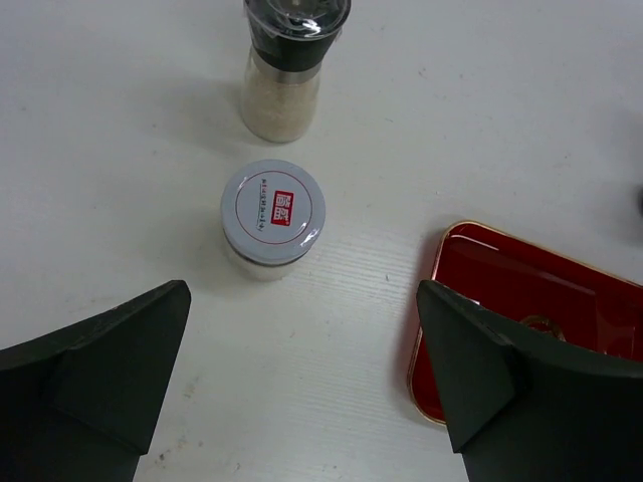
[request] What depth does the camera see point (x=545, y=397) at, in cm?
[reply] 6.7 centimeters
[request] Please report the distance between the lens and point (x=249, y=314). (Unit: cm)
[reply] 30.3 centimeters
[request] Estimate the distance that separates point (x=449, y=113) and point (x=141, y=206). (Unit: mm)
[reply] 293 millimeters
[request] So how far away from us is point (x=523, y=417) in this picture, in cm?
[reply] 7.4 centimeters
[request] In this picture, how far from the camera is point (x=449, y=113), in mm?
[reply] 377 millimeters
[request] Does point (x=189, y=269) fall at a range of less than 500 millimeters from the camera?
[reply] yes
